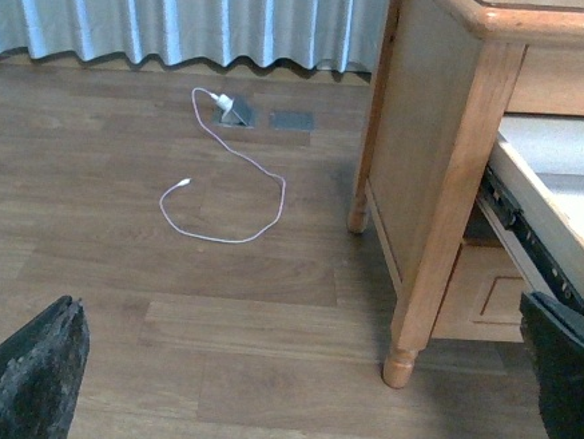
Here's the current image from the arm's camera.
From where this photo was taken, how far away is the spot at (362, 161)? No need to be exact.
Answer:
96 cm
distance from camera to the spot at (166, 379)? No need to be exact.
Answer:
73 cm
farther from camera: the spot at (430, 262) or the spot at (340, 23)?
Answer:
The spot at (340, 23)
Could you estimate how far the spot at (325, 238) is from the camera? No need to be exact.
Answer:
103 cm
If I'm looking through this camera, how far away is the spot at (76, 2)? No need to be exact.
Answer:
156 cm
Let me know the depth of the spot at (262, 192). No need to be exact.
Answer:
115 cm
